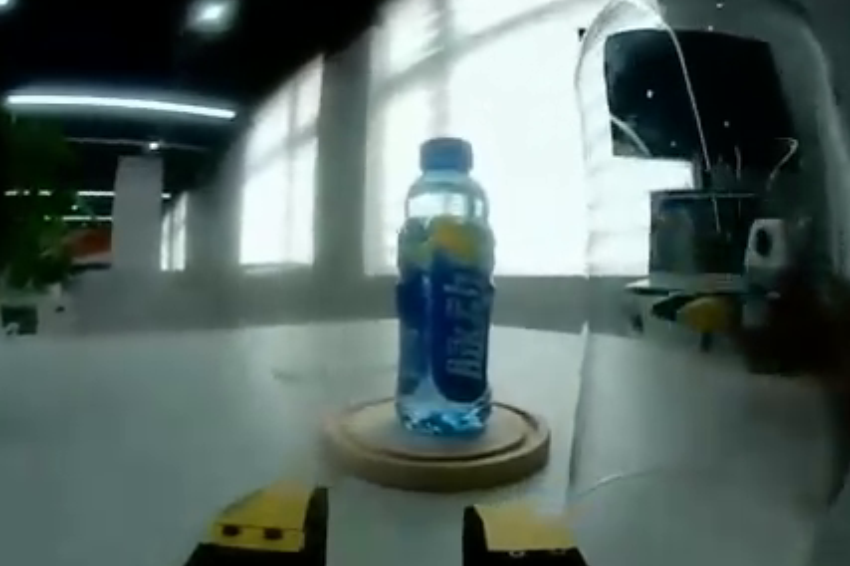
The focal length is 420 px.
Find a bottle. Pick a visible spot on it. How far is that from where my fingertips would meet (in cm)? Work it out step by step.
Where the fingertips would meet: at (400, 480), depth ≈ 12.4 cm
Bottle: at (444, 289), depth ≈ 27.2 cm
Ahead = object depth - fingertip depth = 27.2 - 12.4 = 14.8 cm
Right of the fingertips ≈ 2.6 cm
Down from the fingertips ≈ -6.8 cm
Total distance = √(ahead² + right² + down²) = √(14.8² + 2.6² + (-6.8)²) = 16.5 cm
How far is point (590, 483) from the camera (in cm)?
25.0
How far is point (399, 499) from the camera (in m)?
0.241
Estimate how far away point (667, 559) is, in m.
0.153
